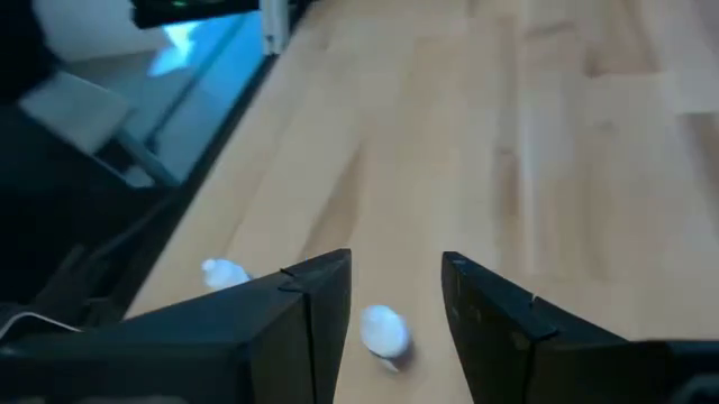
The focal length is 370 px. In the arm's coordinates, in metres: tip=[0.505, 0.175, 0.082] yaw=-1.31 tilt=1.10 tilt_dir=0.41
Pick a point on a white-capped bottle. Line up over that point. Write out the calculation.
White-capped bottle: pixel (383, 332)
Going straight down, the gripper lands at: (436, 352)
Offset right in the image ≈ -0.016 m
Offset up in the image ≈ -0.003 m
Image right, in the arm's axes = (cos(yaw), sin(yaw)) = (cos(-1.31), sin(-1.31)) = (0.258, -0.966)
Image up, in the arm's axes = (-sin(yaw), cos(yaw)) = (0.966, 0.258)
Move = offset right * image right + offset up * image up = -0.016 * (0.258, -0.966) + (-0.003) * (0.966, 0.258) = (-0.007, 0.015) m
Target = tip + move = (0.505, 0.175) + (-0.007, 0.015) = (0.498, 0.190) m
Length of the move = sqrt((-0.007)^2 + 0.015^2) = 0.017 m
Lined up before the move (within 0.02 m)? 0.017 < 0.02, so yes
